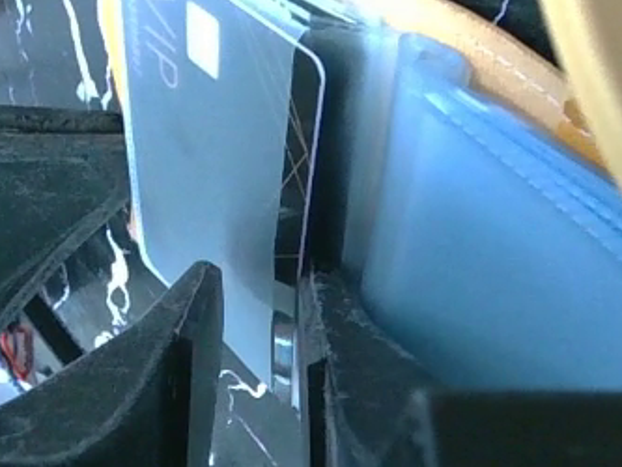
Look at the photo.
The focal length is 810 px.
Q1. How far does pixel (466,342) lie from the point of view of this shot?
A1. 119 millimetres

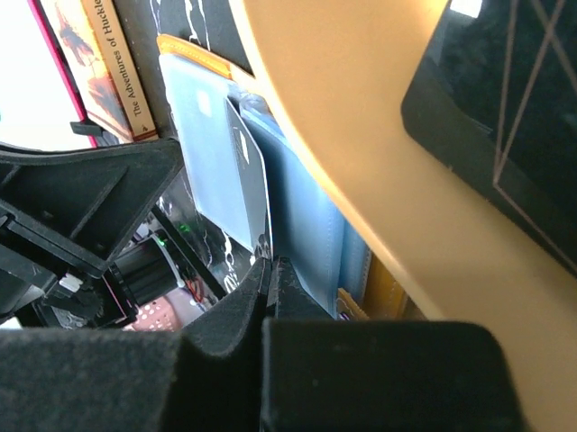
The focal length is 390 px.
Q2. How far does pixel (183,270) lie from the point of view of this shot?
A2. 397 millimetres

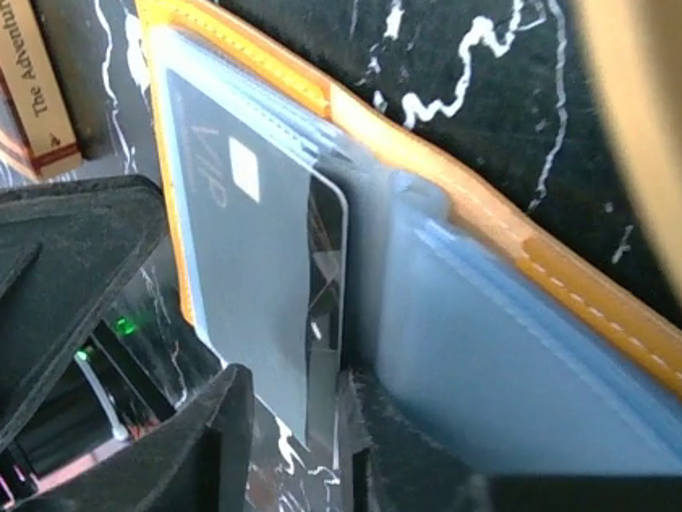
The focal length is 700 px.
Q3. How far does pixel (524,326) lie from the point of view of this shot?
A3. 94 millimetres

